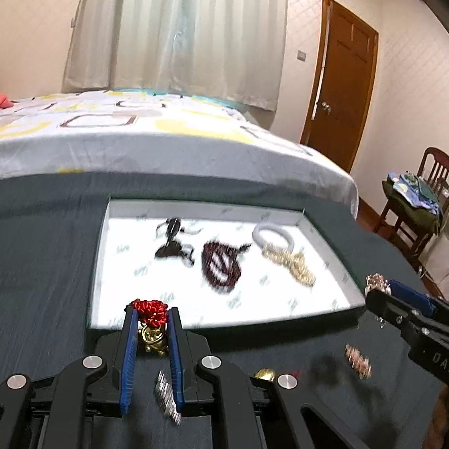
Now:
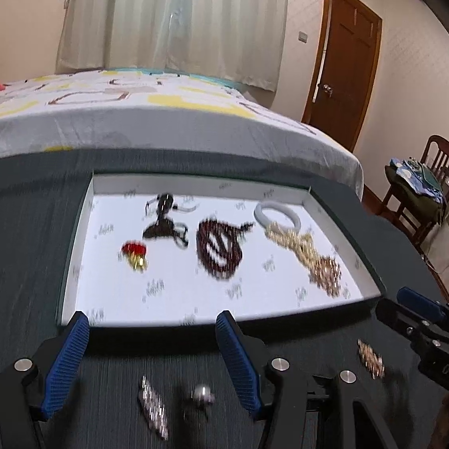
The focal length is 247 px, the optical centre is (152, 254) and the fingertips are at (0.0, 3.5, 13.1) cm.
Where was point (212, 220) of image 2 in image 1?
[215, 242]
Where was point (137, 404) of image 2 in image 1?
[153, 395]
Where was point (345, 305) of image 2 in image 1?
[332, 313]
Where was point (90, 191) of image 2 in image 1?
[107, 215]
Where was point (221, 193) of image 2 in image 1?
[223, 217]
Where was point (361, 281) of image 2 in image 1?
[349, 292]
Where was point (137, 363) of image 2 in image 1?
[153, 361]
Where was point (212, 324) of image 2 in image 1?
[212, 328]
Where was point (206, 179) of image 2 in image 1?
[210, 204]
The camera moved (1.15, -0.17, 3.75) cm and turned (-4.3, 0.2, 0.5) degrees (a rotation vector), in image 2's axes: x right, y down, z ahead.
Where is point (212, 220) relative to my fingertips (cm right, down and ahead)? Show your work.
Same point in image 1: (215, 242)
Lens distortion: small
Corrected for the turn = (215, 242) rotated by (4.3, -0.2, -0.5) degrees = (214, 223)
Disparity in y = 223 - 220 = 3 px, too small to triangulate
Depth: about 26.7 cm
Right of the camera: about 6.6 cm
Down from the camera: about -3.8 cm
Offset = (right, down, depth) - fingertips = (6.6, -3.8, 26.7) - (0.0, 3.5, 13.1) = (6.6, -7.3, 13.6) cm
Between the fingers? no
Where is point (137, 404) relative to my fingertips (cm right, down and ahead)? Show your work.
Same point in image 1: (153, 395)
Lens distortion: noticeable, but triangulation still works here
Corrected for the turn = (153, 395) rotated by (4.3, -0.2, -0.5) degrees = (153, 371)
Disparity in y = 371 - 404 = -33 px
Pixels from centre = 371 - 254 = 117 px
Depth = (focal length * move down - pixels from centre * move ahead) / disparity = (247 * (-0.17) - 117 * 3.75) / (-33) = (-41.99 - 438.75) / (-33) = -480.74 / (-33) = 14.6 cm
Right of the camera: about -1.1 cm
Down from the camera: about 10.2 cm
Offset = (right, down, depth) - fingertips = (-1.1, 10.2, 14.6) - (0.0, 3.5, 13.1) = (-1.1, 6.7, 1.5) cm
Between the fingers? no
